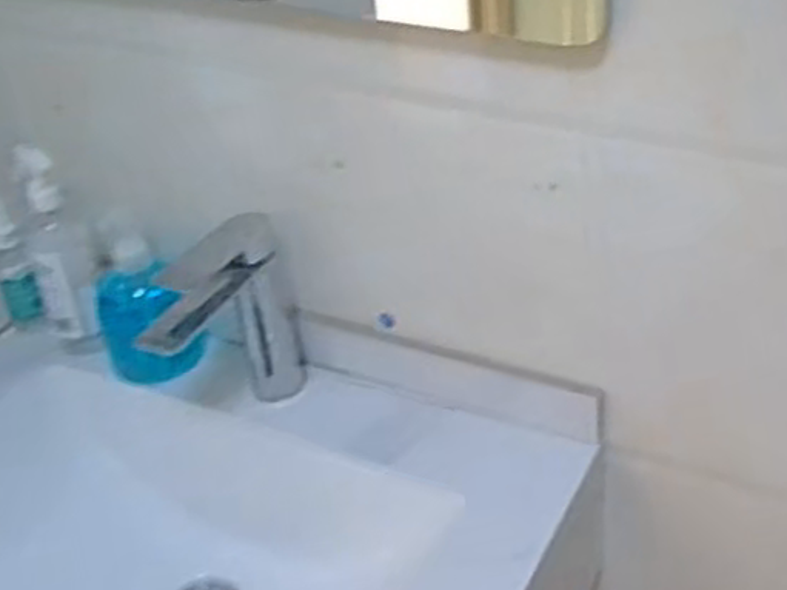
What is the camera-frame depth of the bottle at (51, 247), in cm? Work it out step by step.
Edge pixels: (28, 144), (89, 349)
Real size parallel to the image plane ≈ 19.5 cm
Size in pixels = √((89 − 28)² + (349 − 144)²) = 214 px
Focal length ≈ 1050 px
Depth = focal length × real size ÷ size in pixels = 1050 × 19.5 ÷ 214 = 95.7 cm
